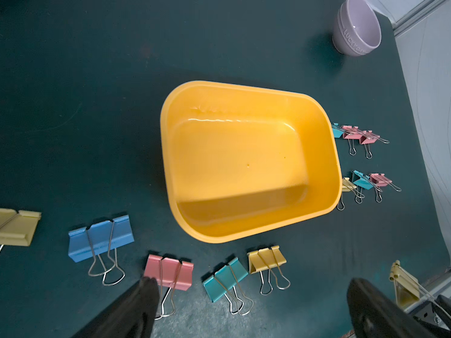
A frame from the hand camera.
**If this photo were flipped vertically, top to bottom, would the blue clip @ [98, 231] be on the left or right side of the pink binder clip @ [170, 272]?**
left

**If a cloth were dragged sideways across the view toward the right, which would be the final one it met, the blue clip @ [98, 231] or the yellow clip @ [16, 234]?**
the blue clip

**If the image were rotated 180 degrees in its own plane, which side of the pink binder clip @ [170, 272] would the yellow clip @ [16, 234] be on, left or right?**
right

